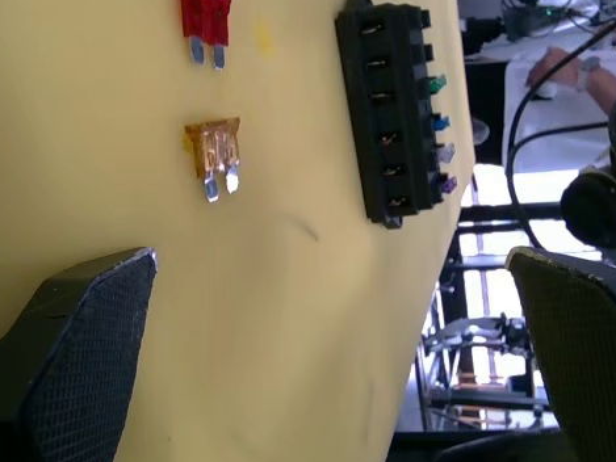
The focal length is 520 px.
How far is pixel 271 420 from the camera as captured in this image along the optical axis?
5.46 inches

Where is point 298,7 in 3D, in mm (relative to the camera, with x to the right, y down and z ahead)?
(-4, -82, 190)

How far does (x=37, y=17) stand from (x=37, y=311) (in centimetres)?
4.9

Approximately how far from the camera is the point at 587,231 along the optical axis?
17.86 inches

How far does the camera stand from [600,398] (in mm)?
73

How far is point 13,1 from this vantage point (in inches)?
3.12

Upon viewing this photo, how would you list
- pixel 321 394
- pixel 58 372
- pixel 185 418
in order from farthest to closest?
pixel 321 394, pixel 185 418, pixel 58 372

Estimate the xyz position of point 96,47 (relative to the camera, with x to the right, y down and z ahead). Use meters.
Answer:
(-0.040, -0.034, 0.094)

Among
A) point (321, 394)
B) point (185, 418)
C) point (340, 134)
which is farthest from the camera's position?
point (340, 134)

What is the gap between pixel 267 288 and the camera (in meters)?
0.144

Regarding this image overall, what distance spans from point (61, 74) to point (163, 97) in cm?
2.8

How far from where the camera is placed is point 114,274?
78 millimetres

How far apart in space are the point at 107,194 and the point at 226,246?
3.9cm

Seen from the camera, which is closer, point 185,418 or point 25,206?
point 25,206

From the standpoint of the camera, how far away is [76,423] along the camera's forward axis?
0.216 feet

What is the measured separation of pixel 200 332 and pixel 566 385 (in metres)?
0.071

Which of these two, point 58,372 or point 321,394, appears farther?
point 321,394

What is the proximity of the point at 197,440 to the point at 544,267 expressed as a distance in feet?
0.250

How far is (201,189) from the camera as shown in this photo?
0.399 ft

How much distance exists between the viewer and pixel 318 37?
0.208m

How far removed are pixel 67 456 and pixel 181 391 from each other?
0.042 metres

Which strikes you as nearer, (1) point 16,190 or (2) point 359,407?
(1) point 16,190

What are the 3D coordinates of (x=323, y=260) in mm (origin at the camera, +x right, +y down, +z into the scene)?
(5, 11, 187)
